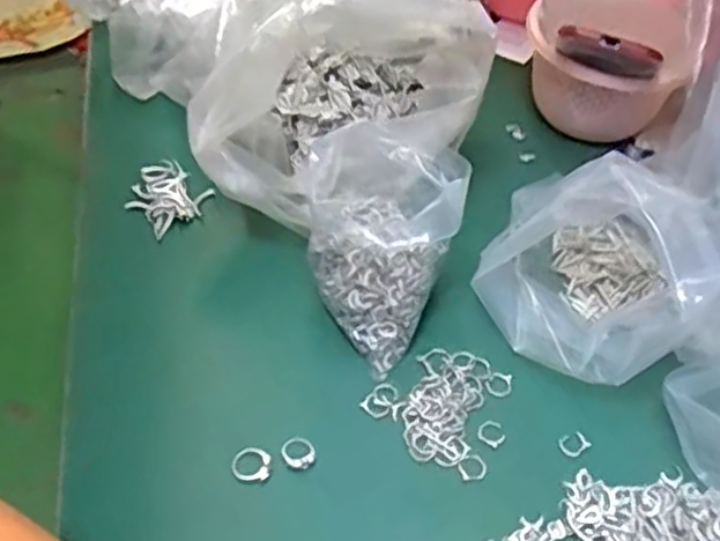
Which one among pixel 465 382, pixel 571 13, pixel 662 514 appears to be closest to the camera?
pixel 662 514

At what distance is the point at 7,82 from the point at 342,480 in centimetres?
158.2

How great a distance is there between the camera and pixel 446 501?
0.460m

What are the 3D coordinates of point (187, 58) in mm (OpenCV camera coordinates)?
(-143, -176, 660)

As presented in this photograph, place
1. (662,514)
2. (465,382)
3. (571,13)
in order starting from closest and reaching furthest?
1. (662,514)
2. (465,382)
3. (571,13)

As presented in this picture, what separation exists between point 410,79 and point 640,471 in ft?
1.295

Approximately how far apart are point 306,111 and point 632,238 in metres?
0.280

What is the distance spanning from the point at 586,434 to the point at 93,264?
366mm

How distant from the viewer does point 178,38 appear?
671 mm

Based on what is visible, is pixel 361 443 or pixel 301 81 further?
pixel 301 81

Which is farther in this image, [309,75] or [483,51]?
[309,75]

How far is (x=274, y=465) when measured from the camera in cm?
46.2

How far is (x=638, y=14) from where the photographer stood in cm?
60.6

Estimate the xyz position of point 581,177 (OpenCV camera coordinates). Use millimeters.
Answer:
(141, -59, 490)

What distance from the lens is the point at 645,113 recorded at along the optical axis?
67.4 centimetres

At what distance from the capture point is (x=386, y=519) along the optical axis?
44.8cm

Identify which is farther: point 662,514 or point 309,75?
point 309,75

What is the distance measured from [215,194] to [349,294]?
16.4cm

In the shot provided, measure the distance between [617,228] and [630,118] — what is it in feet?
0.412

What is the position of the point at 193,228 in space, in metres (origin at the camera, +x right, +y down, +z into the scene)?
(-0.126, -0.031, 0.593)

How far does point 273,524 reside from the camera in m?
0.442

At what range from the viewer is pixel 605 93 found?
2.081ft

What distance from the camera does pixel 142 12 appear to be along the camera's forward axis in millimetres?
649
